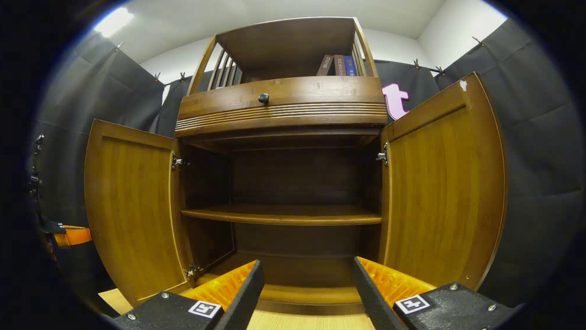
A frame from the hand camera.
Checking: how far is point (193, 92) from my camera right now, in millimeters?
518 millimeters.
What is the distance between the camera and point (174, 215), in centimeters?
45 centimeters.
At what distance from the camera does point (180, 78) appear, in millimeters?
1090 millimeters.
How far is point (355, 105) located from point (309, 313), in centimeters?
70 centimeters.
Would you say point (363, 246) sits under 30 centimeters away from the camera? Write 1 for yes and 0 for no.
0
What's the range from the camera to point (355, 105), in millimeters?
402 millimeters.
